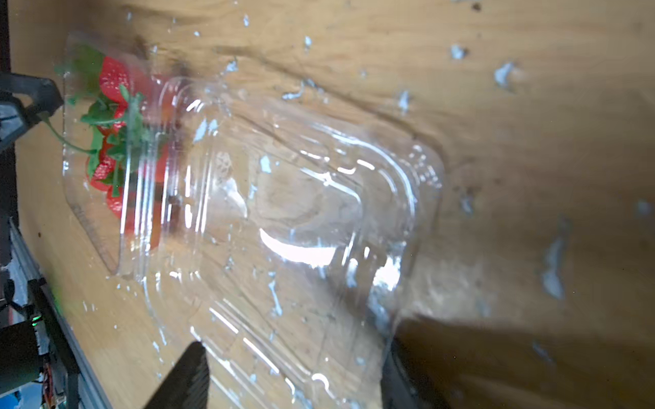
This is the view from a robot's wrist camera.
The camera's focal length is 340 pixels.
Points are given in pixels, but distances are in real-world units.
The distance separating the spot at pixel 493,103 and the spot at pixel 4,41 is roughly 72cm.
The z-distance from the camera to the spot at pixel 528,234 is 8cm.
Measured from the camera, the farther of the spot at pixel 4,41 and the spot at pixel 263,114 is the spot at pixel 4,41.
Looking through the camera, the spot at pixel 186,406 is about 8cm away.
Along the camera's viewing axis, the spot at pixel 493,103 is 8cm out.
The spot at pixel 617,367 lies at roughly 7cm from the camera.
The estimated distance from the spot at pixel 186,406 to the spot at pixel 617,367 is 9cm.
